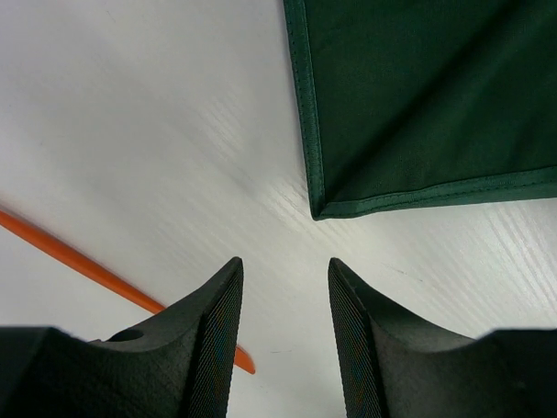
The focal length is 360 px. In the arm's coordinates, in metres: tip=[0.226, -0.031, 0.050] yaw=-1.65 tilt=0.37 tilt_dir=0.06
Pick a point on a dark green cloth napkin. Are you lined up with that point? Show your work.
Dark green cloth napkin: pixel (435, 103)
Going straight down, the gripper lands at: (289, 219)
Offset right in the picture ≈ 0.062 m
Offset up in the picture ≈ 0.059 m
Picture right, in the arm's axes = (cos(yaw), sin(yaw)) = (cos(-1.65), sin(-1.65)) = (-0.079, -0.997)
Picture up, in the arm's axes = (-sin(yaw), cos(yaw)) = (0.997, -0.079)
Move = offset right × picture right + offset up × picture up = 0.062 × (-0.079, -0.997) + 0.059 × (0.997, -0.079) = (0.054, -0.066) m
Target = tip + move = (0.226, -0.031) + (0.054, -0.066) = (0.280, -0.097) m
Length of the move = √(0.054² + (-0.066)²) = 0.085 m
Lined up (within 0.02 m)? 0.085 ≥ 0.02, so no
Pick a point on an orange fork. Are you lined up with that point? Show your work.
Orange fork: pixel (29, 233)
Going straight down, the gripper lands at: (289, 219)
Offset right in the picture ≈ -0.140 m
Offset up in the picture ≈ -0.011 m
Picture right, in the arm's axes = (cos(yaw), sin(yaw)) = (cos(-1.65), sin(-1.65)) = (-0.079, -0.997)
Picture up, in the arm's axes = (-sin(yaw), cos(yaw)) = (0.997, -0.079)
Move = offset right × picture right + offset up × picture up = -0.140 × (-0.079, -0.997) + (-0.011) × (0.997, -0.079) = (0.000, 0.140) m
Target = tip + move = (0.226, -0.031) + (0.000, 0.140) = (0.226, 0.109) m
Length of the move = √(0.000² + 0.140²) = 0.140 m
Lined up (within 0.02 m)? 0.140 ≥ 0.02, so no
